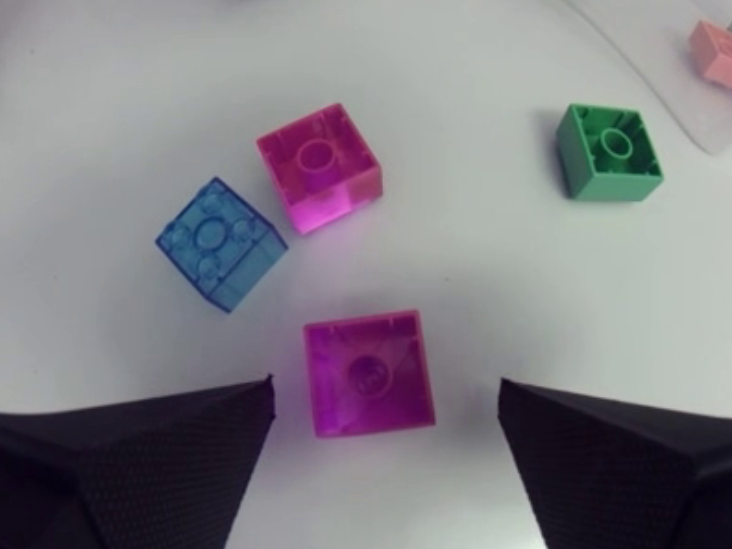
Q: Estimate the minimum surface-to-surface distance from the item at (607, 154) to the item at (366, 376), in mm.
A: roughly 71 millimeters
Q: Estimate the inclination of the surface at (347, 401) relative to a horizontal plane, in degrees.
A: roughly 2°
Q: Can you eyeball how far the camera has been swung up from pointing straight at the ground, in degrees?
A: roughly 18°
